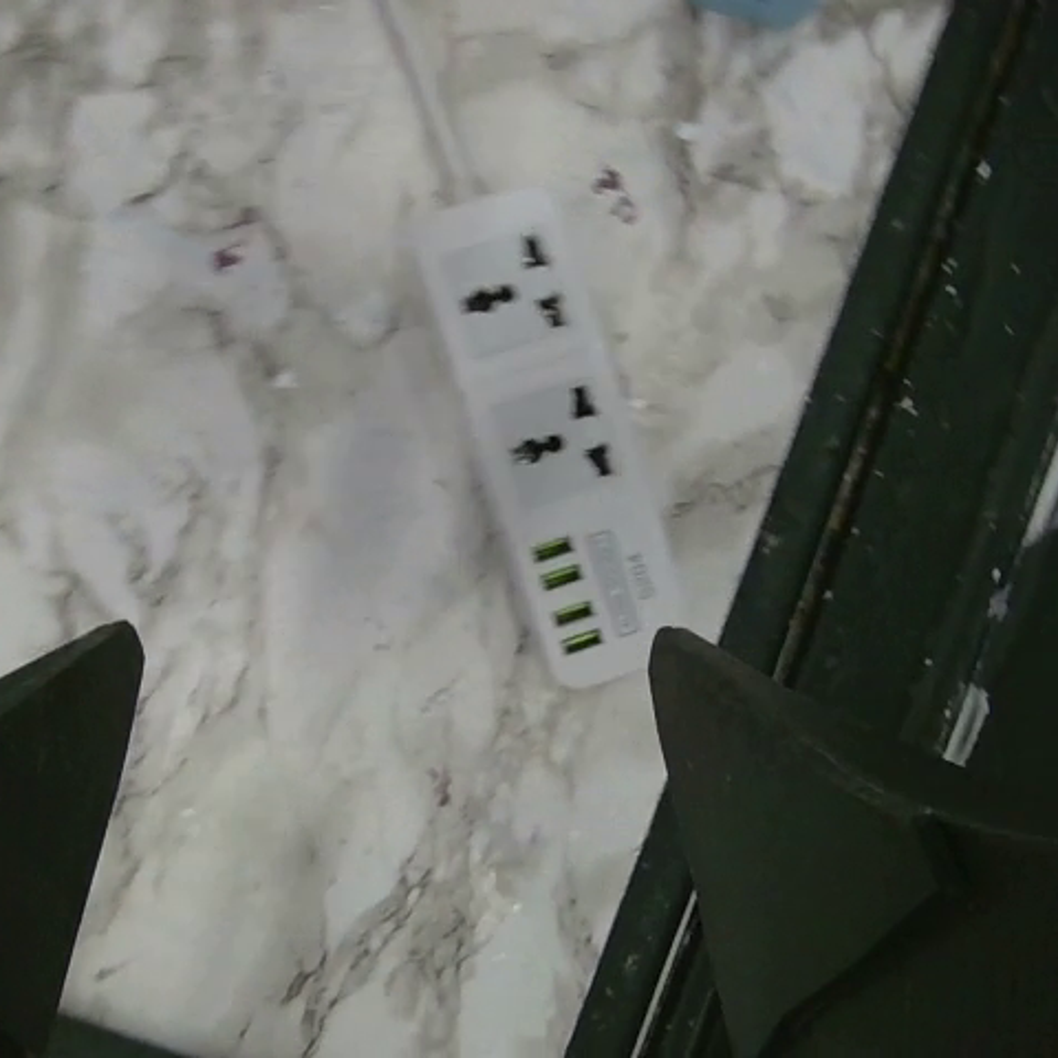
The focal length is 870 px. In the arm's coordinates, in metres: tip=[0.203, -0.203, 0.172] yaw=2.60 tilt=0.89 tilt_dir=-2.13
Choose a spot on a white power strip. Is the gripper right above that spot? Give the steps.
White power strip: pixel (547, 433)
Where the gripper would land: (402, 602)
Error right in the picture ≈ 0.051 m
Error up in the picture ≈ 0.060 m
Picture right, in the arm's axes = (cos(yaw), sin(yaw)) = (cos(2.60), sin(2.60)) = (-0.857, 0.516)
Picture up, in the arm's axes = (-sin(yaw), cos(yaw)) = (-0.516, -0.857)
Move = error right × picture right + error up × picture up = 0.051 × (-0.857, 0.516) + 0.060 × (-0.516, -0.857) = (-0.075, -0.025) m
Goal = tip + move = (0.203, -0.203) + (-0.075, -0.025) = (0.128, -0.228) m
Length of the move = √((-0.075)² + (-0.025)²) = 0.079 m
Lined up (within 0.02 m)? 0.079 ≥ 0.02, so no
